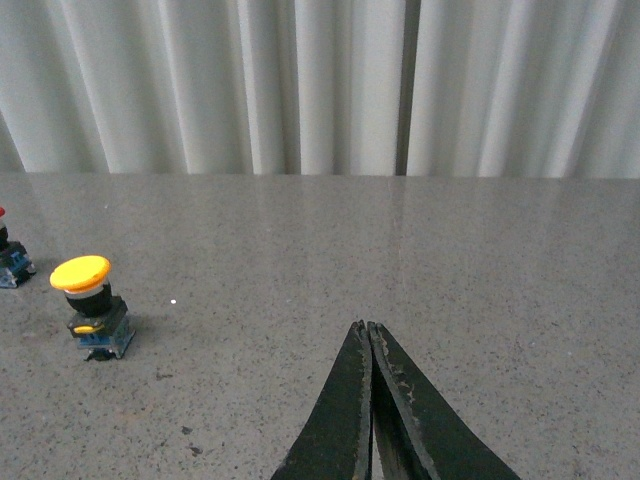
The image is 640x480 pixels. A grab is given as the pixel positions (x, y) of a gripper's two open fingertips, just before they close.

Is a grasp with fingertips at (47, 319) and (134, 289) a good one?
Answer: Yes

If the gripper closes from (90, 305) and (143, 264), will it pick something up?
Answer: No

